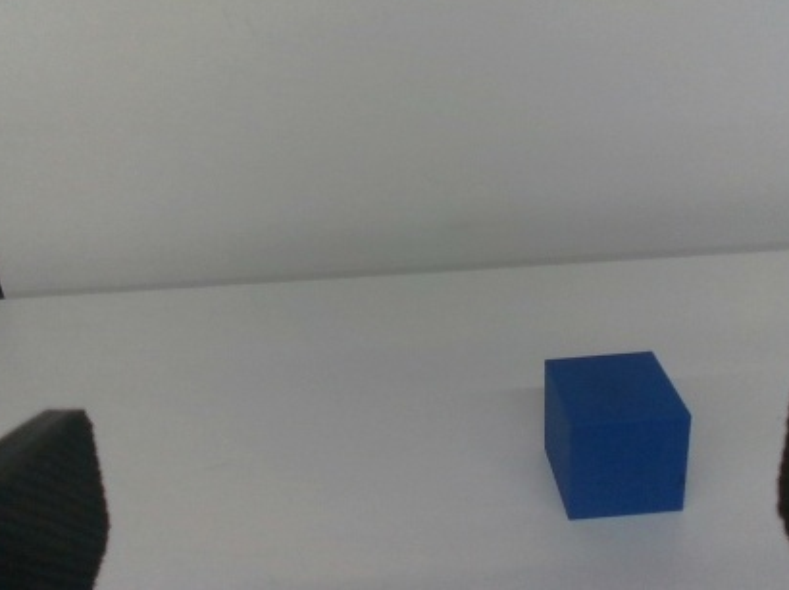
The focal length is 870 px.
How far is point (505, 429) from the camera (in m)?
0.436
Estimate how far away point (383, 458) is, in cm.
42.1
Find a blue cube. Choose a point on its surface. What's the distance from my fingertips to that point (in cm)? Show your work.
Where the fingertips would meet: at (442, 457), depth ≈ 11.9 cm
Blue cube: at (614, 433), depth ≈ 35.5 cm
Ahead = object depth - fingertip depth = 35.5 - 11.9 = 23.6 cm
Right of the fingertips ≈ 7.7 cm
Down from the fingertips ≈ 4.7 cm
Total distance = sqrt(ahead^2 + right^2 + down^2) = sqrt(23.6^2 + 7.7^2 + 4.7^2) = 25.3 cm
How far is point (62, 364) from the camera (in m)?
0.517
